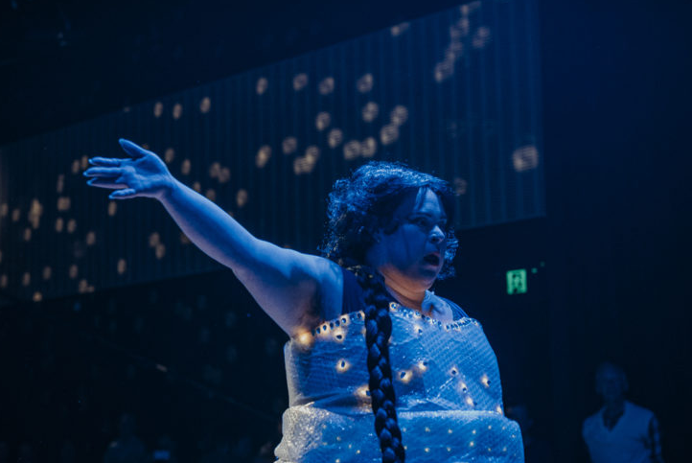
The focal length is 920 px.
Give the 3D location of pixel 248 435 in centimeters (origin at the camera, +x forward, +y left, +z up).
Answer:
(638, 68, -142)

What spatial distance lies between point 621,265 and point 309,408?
381 cm

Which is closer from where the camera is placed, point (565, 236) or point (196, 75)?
point (565, 236)

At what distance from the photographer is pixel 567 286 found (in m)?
5.05

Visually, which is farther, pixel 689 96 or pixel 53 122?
pixel 53 122

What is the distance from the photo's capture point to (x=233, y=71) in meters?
6.64

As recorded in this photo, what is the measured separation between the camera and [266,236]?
244 inches

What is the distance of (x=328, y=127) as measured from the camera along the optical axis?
5988mm

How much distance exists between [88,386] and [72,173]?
166 cm

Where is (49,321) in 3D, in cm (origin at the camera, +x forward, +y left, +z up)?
(697, 222, -68)

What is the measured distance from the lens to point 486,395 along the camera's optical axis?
1.56 metres

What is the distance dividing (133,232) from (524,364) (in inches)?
122

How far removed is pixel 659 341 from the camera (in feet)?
15.8

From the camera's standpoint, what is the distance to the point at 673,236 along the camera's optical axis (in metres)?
4.85

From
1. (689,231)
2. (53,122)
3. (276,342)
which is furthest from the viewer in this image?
(53,122)

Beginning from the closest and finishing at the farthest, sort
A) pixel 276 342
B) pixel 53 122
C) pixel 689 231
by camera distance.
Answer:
pixel 689 231 < pixel 276 342 < pixel 53 122

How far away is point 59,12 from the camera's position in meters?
6.86

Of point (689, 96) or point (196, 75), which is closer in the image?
point (689, 96)

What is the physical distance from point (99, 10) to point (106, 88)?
0.60m

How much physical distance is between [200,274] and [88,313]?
1215 mm

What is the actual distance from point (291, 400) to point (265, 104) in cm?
493

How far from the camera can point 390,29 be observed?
18.9ft

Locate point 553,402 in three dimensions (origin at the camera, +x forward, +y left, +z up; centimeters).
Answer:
(503, -115, -95)
